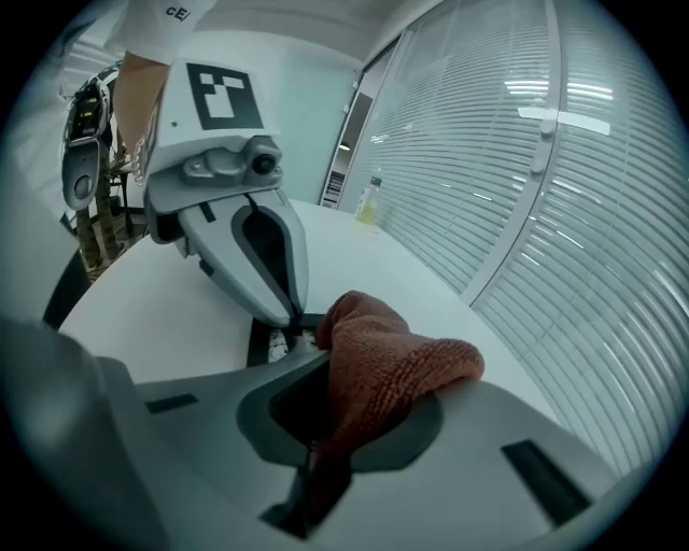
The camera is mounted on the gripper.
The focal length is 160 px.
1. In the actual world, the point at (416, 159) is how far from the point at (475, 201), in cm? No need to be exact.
approximately 33cm
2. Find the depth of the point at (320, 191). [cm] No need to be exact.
approximately 190cm
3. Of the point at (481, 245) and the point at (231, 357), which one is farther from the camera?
the point at (481, 245)
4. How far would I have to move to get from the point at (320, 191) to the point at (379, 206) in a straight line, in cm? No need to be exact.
approximately 144cm
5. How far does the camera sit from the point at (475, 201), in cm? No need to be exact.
approximately 34cm
